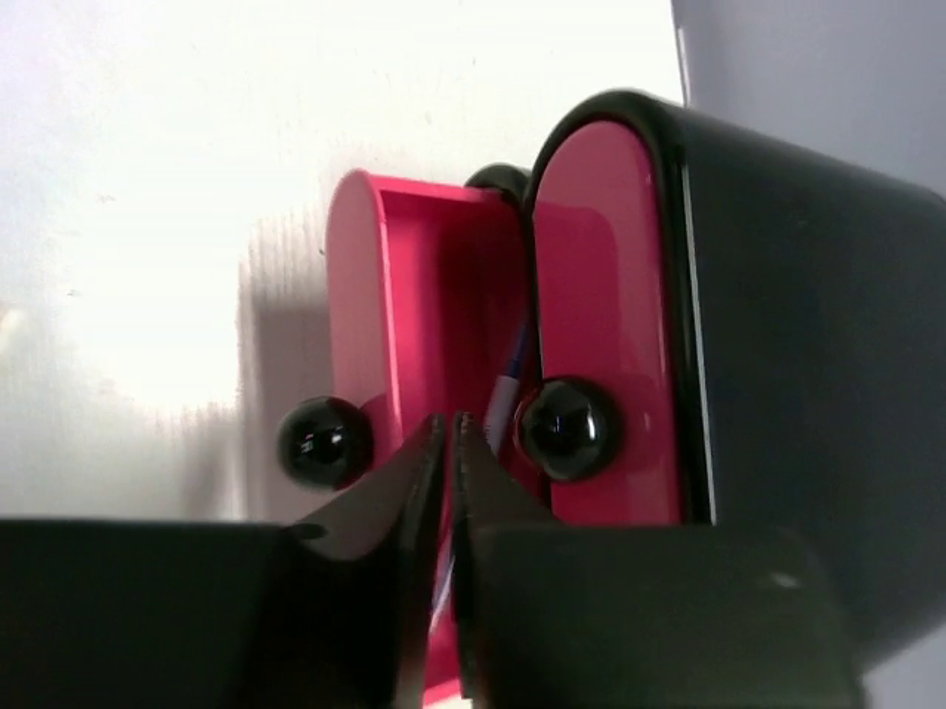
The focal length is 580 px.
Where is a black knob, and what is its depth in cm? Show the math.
Location: (327, 443)
Edges: (278, 443), (371, 443)
Size in the image = 371 - 278 = 93 px
Physical size: about 2.8 cm
Distance = focal length * physical size / size in the image = 580 * 2.8 / 93 = 17.5 cm
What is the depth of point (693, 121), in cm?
16.2
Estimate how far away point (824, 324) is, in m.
0.178
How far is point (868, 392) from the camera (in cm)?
18.9
